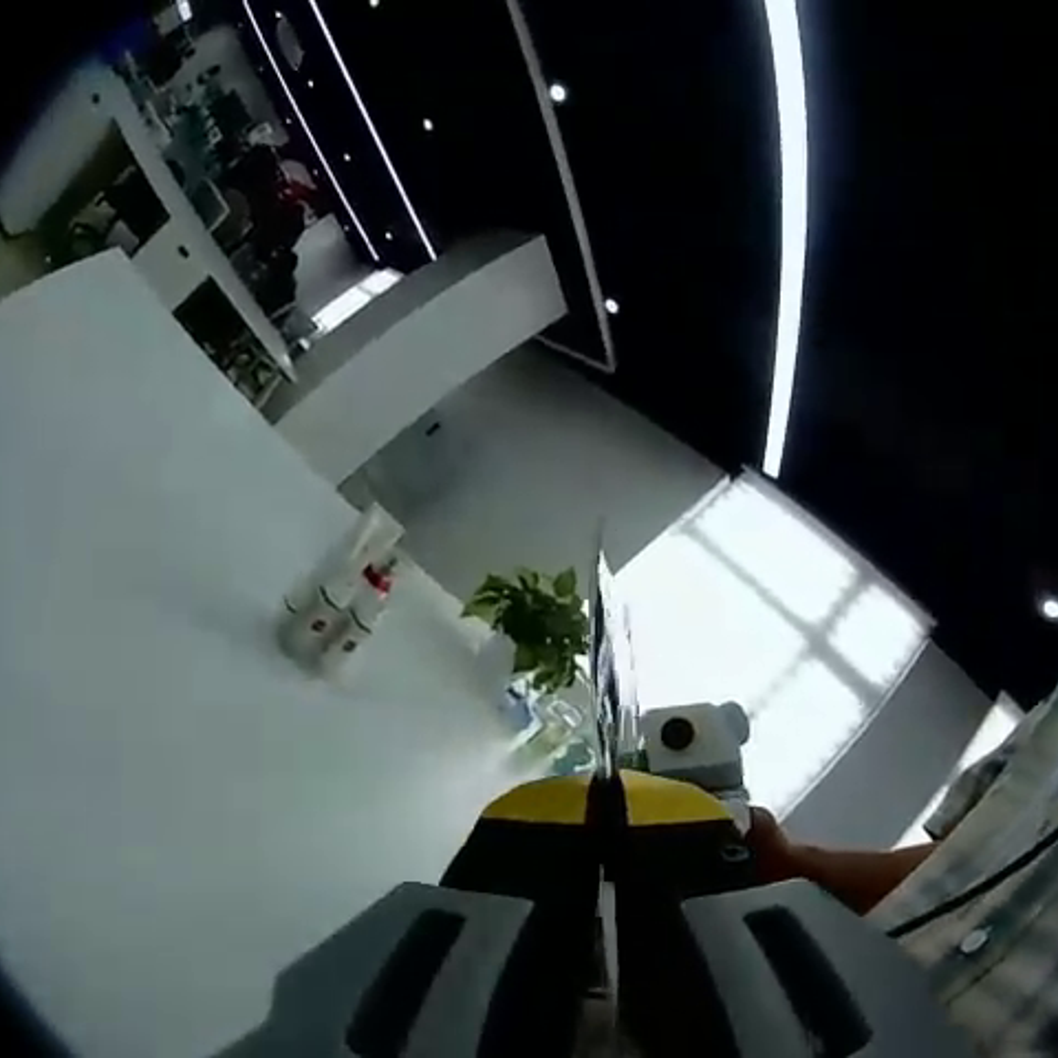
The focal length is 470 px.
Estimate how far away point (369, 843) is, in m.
0.30
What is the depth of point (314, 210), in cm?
355.2
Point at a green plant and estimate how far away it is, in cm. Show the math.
Position in the image: (532, 607)
Edges: (515, 576), (544, 694)
Size in pixels = √((544 − 515)² + (694 − 576)²) = 122 px
Actual size ≈ 34.1 cm
Depth = focal length × actual size ÷ size in pixels = 470 × 34.1 ÷ 122 = 131.4 cm
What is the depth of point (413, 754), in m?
0.50
